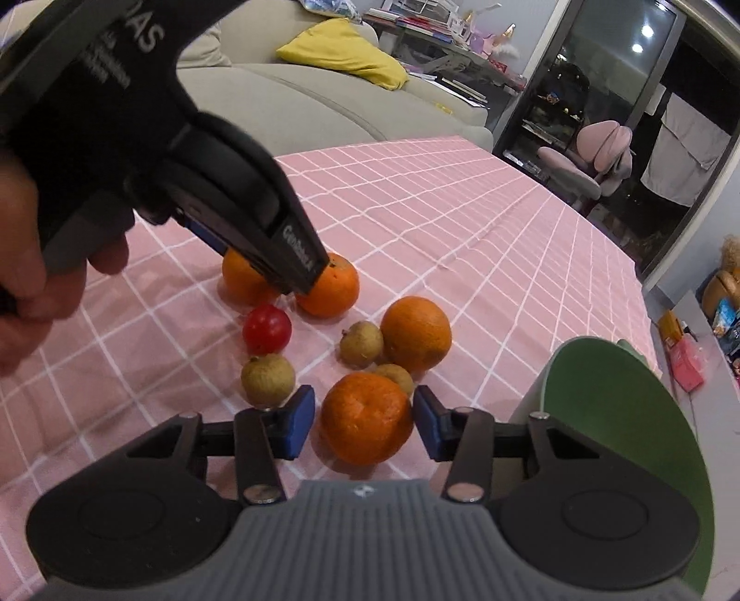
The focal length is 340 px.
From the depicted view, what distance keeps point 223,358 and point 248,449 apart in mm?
124

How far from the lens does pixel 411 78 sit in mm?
1288

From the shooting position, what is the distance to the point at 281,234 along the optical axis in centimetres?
10.1

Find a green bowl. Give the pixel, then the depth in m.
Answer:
(620,416), 0.199 m

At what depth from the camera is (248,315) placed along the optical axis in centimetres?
19.4

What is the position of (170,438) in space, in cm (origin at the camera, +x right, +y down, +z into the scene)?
(-5.1, 3.3, 7.6)

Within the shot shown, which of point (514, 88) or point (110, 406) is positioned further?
point (514, 88)

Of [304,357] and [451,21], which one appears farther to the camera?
[451,21]

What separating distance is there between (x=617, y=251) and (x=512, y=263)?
1.937ft

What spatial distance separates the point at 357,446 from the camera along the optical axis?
0.13m

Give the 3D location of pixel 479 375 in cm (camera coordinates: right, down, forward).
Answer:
(8.4, 4.7, 24.5)

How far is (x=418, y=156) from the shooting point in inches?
22.57

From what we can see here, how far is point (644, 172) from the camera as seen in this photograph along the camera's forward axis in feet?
7.47

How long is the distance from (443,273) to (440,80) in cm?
147.0

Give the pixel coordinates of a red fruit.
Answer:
[267, 329]

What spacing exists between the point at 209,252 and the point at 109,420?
14.7cm

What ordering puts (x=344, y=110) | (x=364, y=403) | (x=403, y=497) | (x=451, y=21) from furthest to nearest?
(x=451, y=21) → (x=344, y=110) → (x=364, y=403) → (x=403, y=497)

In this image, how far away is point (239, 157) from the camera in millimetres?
78

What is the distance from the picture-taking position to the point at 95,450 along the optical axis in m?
0.12
